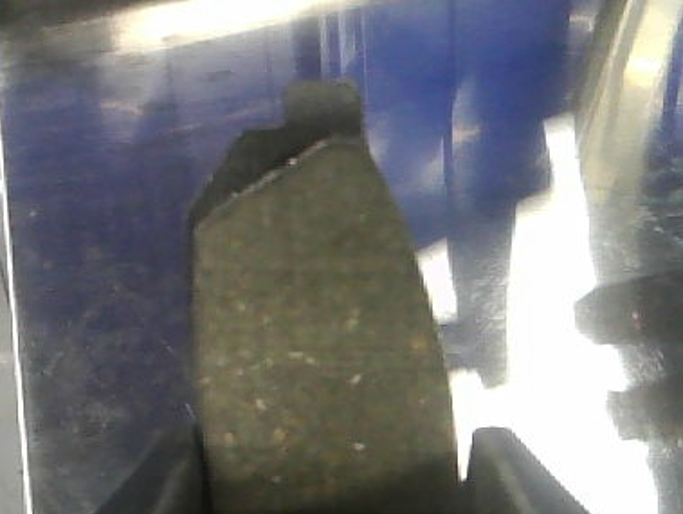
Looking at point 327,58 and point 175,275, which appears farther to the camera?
point 327,58

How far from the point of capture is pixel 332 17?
65.3 cm

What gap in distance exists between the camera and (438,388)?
0.108 metres

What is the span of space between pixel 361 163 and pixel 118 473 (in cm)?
28.7

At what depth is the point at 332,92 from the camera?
117 mm

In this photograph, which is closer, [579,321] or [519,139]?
[579,321]

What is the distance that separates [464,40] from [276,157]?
1.872 ft

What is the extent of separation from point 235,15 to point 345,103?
21.64 inches

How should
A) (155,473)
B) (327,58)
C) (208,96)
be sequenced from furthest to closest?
(327,58) → (208,96) → (155,473)

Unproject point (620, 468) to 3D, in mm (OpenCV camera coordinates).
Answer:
(122, 92, 391)

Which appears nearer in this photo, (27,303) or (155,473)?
(155,473)

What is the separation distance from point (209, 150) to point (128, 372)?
0.169 metres

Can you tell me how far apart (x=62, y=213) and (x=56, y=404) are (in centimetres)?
12.6

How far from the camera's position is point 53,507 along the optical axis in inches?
13.73

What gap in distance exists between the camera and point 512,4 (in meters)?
0.704

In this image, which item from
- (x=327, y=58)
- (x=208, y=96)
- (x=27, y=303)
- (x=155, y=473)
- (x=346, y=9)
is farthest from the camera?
(x=346, y=9)

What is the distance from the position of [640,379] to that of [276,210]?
1.188 ft

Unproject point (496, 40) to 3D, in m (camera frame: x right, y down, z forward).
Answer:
(0.114, -0.159, 0.658)

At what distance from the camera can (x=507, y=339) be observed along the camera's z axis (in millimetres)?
438

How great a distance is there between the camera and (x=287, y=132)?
113 mm

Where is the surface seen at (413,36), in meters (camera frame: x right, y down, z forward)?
(0.052, -0.159, 0.648)

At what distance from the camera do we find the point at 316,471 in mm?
109

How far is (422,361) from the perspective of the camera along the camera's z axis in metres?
0.108
